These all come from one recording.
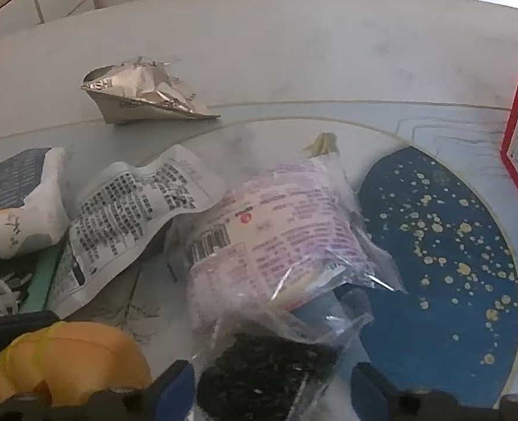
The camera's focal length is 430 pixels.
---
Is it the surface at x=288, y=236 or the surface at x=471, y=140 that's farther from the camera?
surface at x=471, y=140

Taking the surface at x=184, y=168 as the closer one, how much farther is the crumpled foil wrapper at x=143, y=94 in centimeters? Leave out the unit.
6.8

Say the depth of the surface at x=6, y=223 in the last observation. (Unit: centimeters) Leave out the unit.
18.3

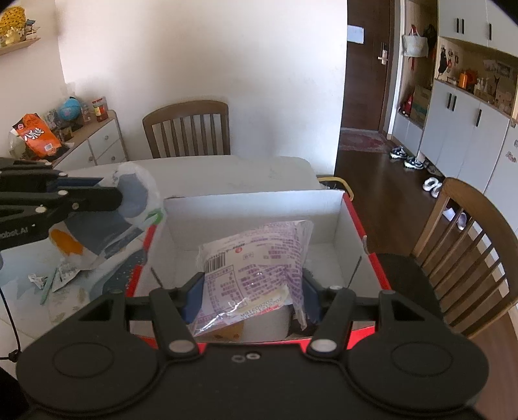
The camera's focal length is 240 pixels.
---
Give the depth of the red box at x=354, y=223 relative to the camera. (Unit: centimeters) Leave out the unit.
28.8

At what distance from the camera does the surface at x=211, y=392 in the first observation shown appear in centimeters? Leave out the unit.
13.2

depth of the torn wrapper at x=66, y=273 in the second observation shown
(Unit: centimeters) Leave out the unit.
34.0

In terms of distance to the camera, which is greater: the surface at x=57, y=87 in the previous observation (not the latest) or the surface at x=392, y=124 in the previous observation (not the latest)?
surface at x=57, y=87 in the previous observation (not the latest)

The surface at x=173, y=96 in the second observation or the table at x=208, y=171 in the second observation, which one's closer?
table at x=208, y=171 in the second observation

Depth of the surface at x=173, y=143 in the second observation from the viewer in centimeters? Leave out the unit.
119.9

